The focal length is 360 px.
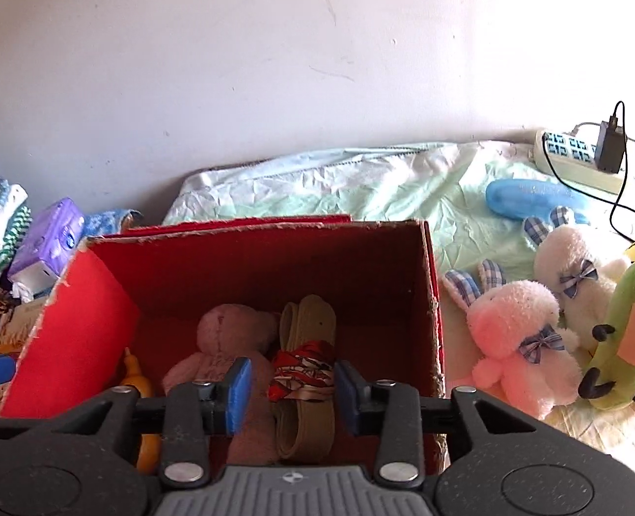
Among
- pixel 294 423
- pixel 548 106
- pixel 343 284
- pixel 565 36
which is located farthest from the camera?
pixel 548 106

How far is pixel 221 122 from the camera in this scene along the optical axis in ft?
1.762

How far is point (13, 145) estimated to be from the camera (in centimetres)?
54.2

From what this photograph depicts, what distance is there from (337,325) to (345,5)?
1.318ft

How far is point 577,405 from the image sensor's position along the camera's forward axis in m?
0.245

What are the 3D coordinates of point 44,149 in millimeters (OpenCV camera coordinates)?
(-537, -227, 559)

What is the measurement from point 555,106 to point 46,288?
85.3cm

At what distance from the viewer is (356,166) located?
1.691ft

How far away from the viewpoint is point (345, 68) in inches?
18.46

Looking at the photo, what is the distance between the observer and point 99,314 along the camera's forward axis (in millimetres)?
302

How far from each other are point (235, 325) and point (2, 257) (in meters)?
0.515

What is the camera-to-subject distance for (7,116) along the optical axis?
0.492 m

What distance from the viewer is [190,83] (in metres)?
0.489

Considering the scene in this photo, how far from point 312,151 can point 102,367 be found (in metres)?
0.417

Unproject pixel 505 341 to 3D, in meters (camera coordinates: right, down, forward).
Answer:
(0.147, 0.063, 0.254)

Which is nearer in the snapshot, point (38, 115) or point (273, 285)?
point (273, 285)

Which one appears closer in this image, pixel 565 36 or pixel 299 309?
pixel 299 309

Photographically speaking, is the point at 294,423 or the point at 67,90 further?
the point at 67,90

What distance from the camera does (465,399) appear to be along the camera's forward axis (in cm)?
8.2

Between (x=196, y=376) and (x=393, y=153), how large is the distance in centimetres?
41.1

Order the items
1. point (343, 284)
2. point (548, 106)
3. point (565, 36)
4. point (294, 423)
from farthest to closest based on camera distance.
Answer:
point (548, 106), point (565, 36), point (343, 284), point (294, 423)

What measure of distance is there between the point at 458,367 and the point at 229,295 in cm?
21.6

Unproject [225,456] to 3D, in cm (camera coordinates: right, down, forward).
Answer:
(-7.1, 15.5, 25.1)
